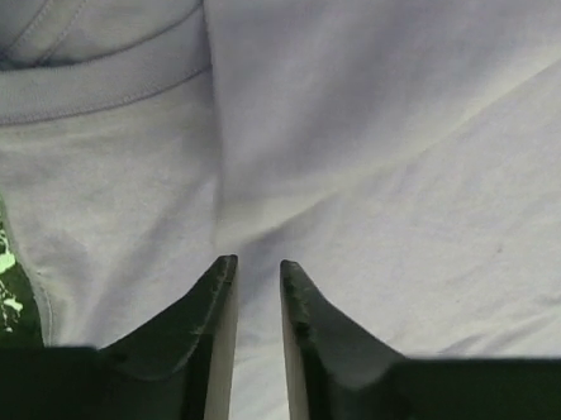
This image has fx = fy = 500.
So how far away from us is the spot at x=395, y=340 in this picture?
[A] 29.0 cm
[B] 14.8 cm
[A]
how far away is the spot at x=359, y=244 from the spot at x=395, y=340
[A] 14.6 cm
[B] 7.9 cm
[B]
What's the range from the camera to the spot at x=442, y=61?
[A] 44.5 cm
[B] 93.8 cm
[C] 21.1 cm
[C]
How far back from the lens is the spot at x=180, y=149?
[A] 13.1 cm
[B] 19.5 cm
[B]
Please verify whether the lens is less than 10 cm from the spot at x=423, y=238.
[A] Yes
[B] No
[B]
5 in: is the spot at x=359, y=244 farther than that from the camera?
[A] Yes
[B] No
[A]
